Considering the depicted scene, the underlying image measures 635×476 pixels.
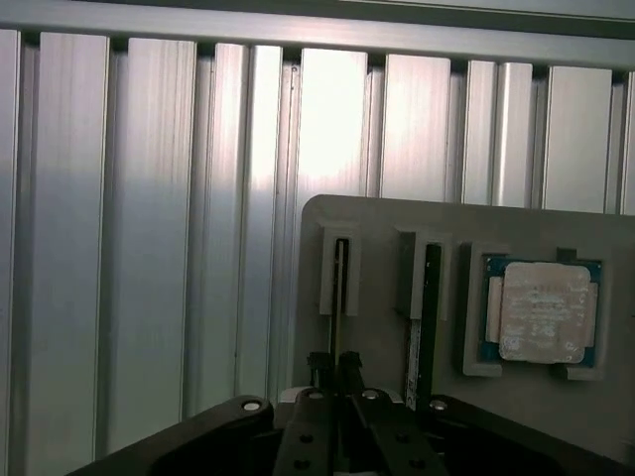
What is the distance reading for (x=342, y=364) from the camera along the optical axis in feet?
0.464

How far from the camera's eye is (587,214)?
18.1 cm

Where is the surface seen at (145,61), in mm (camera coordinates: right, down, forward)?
(-79, -84, 179)

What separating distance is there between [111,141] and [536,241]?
20.1 cm

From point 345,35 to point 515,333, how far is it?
15.4cm

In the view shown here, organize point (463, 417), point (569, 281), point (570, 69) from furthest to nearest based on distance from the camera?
1. point (570, 69)
2. point (569, 281)
3. point (463, 417)

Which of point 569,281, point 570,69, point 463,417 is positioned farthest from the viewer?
point 570,69

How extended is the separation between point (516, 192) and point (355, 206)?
0.079 metres

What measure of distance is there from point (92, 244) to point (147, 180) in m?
0.038

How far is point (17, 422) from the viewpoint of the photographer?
0.582 feet

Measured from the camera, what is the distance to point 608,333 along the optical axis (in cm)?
18.0

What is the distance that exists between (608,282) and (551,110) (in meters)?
0.084

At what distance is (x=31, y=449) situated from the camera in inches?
7.00

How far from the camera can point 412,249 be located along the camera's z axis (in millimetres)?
158

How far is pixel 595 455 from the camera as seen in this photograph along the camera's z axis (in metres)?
0.077

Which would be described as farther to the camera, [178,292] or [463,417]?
[178,292]

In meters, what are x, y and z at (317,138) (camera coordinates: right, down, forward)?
(0.001, -0.049, 0.183)

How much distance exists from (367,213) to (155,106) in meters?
0.110

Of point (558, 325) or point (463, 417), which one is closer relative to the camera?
point (463, 417)

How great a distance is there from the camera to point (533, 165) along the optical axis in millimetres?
187

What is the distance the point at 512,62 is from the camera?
185mm

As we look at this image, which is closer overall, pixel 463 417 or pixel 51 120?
pixel 463 417

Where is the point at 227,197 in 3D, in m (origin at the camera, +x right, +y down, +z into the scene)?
(-0.041, -0.021, 0.182)
